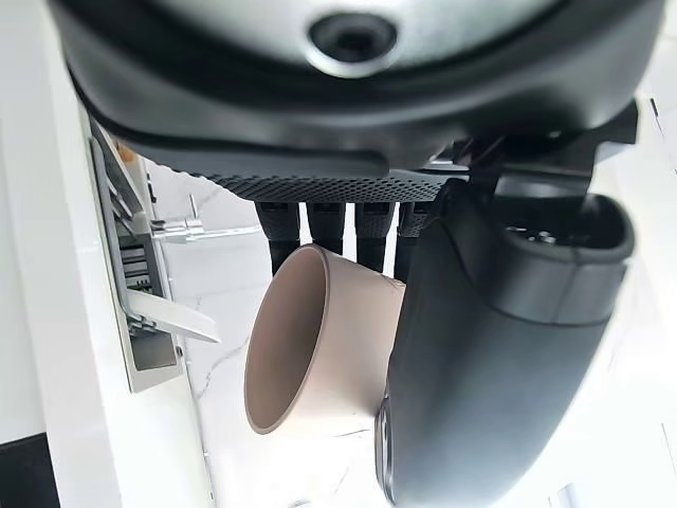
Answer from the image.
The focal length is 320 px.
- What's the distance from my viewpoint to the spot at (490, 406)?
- 6.5 centimetres
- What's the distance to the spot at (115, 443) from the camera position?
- 25.0 centimetres
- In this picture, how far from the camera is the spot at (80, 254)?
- 26.1 centimetres
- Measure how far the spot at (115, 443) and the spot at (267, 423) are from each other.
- 21.0 centimetres
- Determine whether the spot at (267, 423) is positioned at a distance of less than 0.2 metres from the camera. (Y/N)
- Y
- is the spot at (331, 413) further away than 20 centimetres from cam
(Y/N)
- N
